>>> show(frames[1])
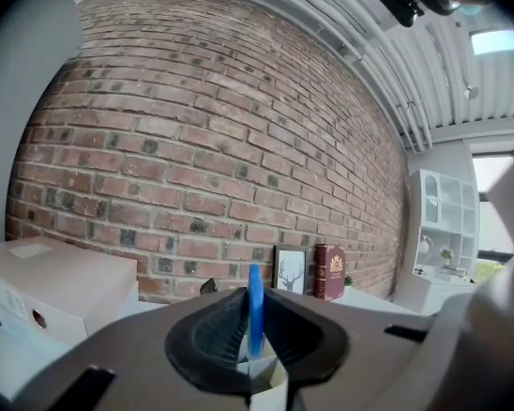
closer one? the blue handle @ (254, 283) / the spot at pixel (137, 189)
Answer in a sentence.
The blue handle @ (254, 283) is closer to the camera.

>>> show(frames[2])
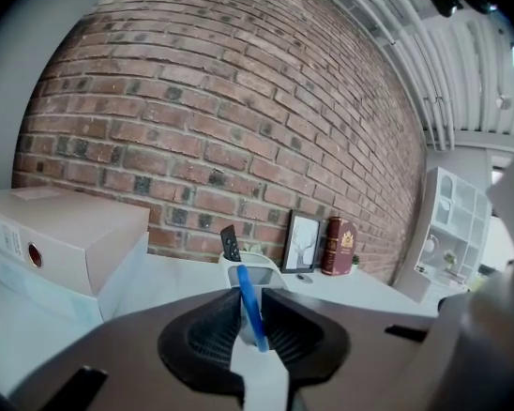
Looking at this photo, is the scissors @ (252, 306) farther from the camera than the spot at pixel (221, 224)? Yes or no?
No

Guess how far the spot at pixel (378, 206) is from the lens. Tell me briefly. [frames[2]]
Roughly 712 millimetres.

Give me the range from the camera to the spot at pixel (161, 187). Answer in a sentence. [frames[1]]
It's roughly 313 millimetres from the lens.

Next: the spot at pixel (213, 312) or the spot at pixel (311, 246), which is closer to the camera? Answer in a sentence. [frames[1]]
The spot at pixel (213, 312) is closer to the camera.

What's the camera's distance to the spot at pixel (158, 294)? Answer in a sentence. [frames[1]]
I'd estimate 285 millimetres.

